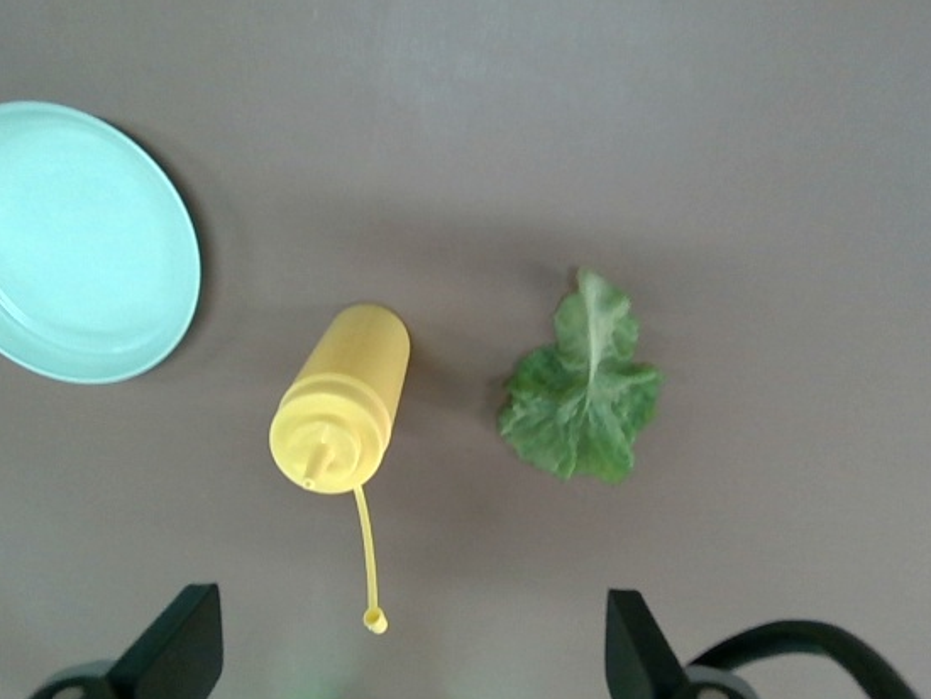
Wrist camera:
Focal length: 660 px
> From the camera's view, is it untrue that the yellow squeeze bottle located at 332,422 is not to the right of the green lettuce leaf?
No
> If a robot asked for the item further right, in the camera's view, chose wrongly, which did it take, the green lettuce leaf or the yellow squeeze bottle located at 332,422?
The yellow squeeze bottle
